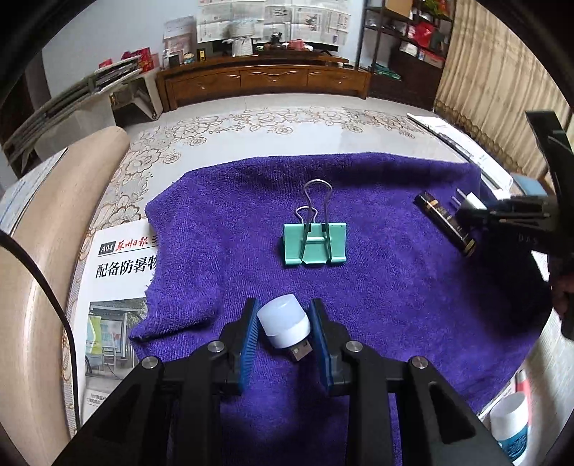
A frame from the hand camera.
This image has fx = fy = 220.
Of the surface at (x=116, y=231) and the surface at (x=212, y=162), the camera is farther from the surface at (x=212, y=162).
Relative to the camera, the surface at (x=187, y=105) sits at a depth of fifty-seven inches.
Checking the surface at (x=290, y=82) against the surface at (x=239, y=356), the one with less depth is the surface at (x=239, y=356).
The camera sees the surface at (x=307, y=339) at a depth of four inches.
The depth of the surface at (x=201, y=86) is fifty-two inches.
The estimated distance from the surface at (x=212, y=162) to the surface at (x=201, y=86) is sixty-nine inches.
